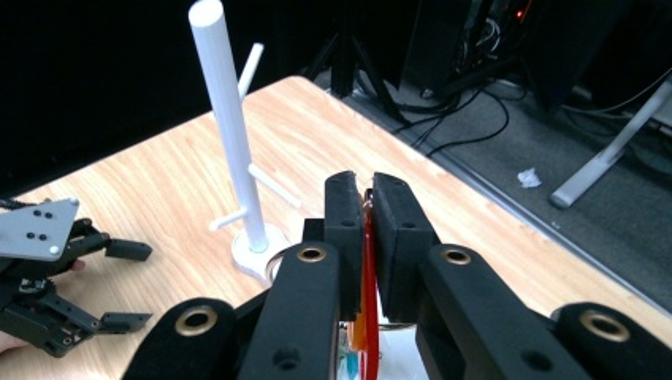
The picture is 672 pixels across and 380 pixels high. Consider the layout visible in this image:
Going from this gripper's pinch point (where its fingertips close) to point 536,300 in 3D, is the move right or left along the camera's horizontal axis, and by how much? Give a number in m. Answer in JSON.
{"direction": "right", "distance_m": 0.199}

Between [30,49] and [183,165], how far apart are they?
0.69 meters

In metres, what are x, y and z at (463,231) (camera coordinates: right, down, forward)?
(0.152, 0.050, 0.407)

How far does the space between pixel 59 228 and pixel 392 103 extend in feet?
4.50

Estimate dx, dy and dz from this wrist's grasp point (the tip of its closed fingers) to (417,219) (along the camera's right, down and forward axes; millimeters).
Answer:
(10, 0, -32)

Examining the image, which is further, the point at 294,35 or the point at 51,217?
the point at 294,35

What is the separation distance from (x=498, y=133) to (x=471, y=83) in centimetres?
28.7

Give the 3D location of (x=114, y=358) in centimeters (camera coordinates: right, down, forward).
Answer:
(-20.0, 15.4, 31.0)

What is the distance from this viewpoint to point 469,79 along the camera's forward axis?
1.60 metres

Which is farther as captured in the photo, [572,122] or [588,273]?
[572,122]

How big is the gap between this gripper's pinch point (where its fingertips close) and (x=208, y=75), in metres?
0.15

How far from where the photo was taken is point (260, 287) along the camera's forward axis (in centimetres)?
35.8

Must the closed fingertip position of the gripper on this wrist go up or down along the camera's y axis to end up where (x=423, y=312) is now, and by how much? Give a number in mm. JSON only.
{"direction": "down", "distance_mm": 20}

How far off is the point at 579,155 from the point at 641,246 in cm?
43.4

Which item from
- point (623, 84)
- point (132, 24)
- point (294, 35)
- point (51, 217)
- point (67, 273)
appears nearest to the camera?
point (51, 217)

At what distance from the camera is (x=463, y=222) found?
417 millimetres

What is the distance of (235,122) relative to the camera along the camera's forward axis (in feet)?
0.79

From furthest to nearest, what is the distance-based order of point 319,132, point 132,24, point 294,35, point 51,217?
point 294,35 → point 132,24 → point 319,132 → point 51,217

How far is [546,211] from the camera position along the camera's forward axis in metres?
1.26

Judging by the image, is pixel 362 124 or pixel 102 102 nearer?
pixel 362 124

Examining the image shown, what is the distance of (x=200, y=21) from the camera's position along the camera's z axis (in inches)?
7.27

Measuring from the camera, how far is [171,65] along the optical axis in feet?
3.45

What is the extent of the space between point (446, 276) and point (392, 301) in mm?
21

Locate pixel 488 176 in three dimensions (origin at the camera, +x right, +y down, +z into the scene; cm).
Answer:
(60.9, -5.2, 136.4)

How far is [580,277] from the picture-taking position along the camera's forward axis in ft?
1.22

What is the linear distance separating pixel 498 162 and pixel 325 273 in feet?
4.96

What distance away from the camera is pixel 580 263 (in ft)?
1.26
